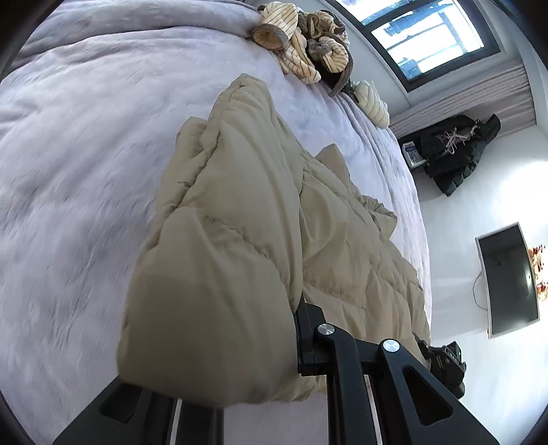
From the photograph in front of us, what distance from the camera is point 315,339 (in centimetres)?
7.1

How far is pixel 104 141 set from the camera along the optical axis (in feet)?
0.52

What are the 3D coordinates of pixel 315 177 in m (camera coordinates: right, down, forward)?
(0.044, -0.060, 0.217)

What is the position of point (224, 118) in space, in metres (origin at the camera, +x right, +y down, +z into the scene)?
(-0.032, -0.074, 0.119)

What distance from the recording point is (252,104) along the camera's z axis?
0.454 ft

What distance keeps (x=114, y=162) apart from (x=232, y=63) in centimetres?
35.5

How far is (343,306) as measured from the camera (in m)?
0.18

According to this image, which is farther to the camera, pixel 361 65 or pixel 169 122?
pixel 361 65

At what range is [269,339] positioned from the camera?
2.75 inches

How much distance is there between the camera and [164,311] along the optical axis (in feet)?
0.18

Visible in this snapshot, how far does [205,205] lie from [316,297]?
12.2cm

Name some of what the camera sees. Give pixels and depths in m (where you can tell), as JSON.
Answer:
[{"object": "beige quilted puffer jacket", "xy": [240, 192]}, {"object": "wall screen", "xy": [510, 281]}, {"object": "dark coat", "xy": [456, 151]}, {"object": "lilac-grey bed cover", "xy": [86, 154]}, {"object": "pale puffy garment", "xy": [372, 99], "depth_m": 0.805}]

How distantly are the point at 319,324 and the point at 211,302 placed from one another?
1.76 inches

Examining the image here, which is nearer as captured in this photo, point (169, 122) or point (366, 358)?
point (366, 358)

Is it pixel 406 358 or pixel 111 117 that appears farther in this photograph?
pixel 111 117

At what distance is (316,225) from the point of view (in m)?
0.18

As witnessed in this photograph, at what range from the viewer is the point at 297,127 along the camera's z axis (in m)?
0.39

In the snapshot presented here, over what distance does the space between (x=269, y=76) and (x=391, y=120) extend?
5.067 ft
